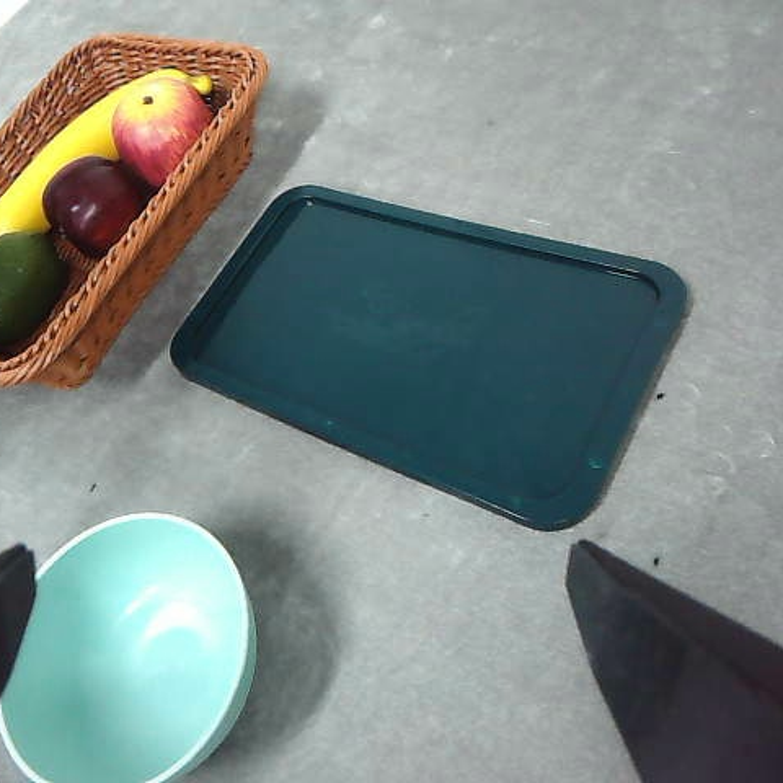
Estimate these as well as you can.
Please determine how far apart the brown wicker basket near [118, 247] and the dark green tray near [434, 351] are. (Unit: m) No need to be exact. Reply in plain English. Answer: As the crow flies, the brown wicker basket near [118, 247] to the dark green tray near [434, 351] is 0.20 meters.
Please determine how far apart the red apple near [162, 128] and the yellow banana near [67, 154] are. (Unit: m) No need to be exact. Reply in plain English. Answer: As the crow flies, the red apple near [162, 128] to the yellow banana near [67, 154] is 0.10 meters.
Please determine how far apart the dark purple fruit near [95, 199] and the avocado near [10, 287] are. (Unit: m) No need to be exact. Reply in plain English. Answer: As the crow flies, the dark purple fruit near [95, 199] to the avocado near [10, 287] is 0.08 meters.
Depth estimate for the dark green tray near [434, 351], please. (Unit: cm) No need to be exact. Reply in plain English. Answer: The dark green tray near [434, 351] lies at roughly 41 centimeters from the camera.
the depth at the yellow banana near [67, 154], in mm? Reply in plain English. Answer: The range from the camera to the yellow banana near [67, 154] is 541 millimeters.
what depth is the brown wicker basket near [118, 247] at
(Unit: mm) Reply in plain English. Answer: The z-distance from the camera to the brown wicker basket near [118, 247] is 445 millimeters.
